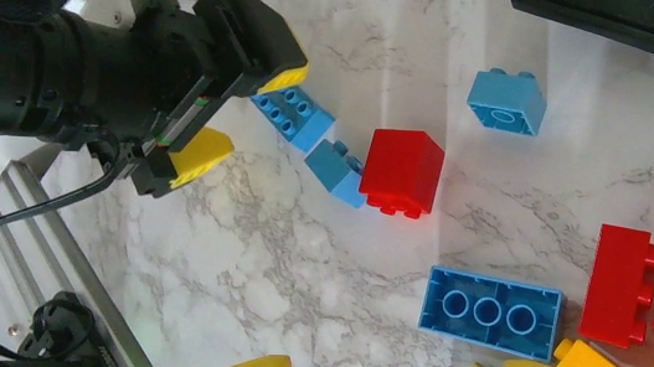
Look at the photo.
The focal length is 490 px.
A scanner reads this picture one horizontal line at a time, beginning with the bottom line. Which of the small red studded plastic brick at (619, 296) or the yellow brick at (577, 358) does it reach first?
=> the yellow brick
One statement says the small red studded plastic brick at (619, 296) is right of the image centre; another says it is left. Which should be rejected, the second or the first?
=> the second
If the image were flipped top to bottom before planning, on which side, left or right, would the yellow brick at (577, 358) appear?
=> right
